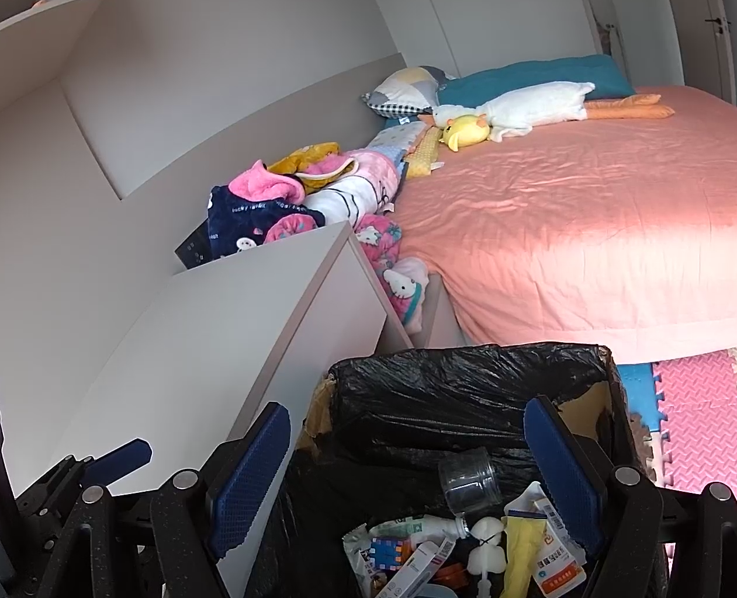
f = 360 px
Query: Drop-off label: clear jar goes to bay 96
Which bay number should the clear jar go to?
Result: Bay 96
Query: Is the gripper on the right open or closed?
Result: It is open.
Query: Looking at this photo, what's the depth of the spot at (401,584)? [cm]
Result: 31.6cm
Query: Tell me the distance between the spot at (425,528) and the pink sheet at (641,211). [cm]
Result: 82.8cm
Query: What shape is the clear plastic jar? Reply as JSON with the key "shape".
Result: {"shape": "cylinder"}
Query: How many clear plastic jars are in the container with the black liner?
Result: There is one clear plastic jar.
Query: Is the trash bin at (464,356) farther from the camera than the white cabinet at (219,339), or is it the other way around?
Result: the white cabinet
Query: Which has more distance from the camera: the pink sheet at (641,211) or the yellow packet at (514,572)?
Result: the pink sheet
